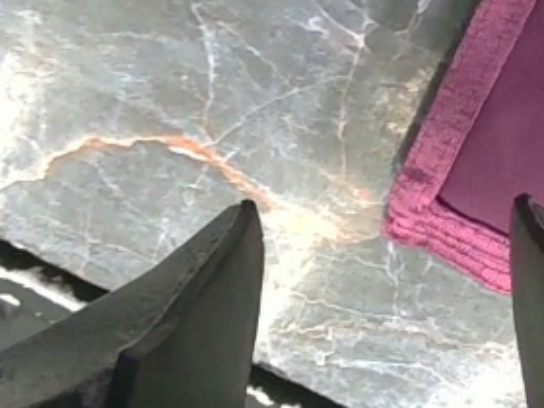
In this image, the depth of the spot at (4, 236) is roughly 20.3 centimeters.
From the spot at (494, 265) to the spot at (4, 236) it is 11.1 centimeters.
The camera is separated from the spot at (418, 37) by 15.2 centimeters.
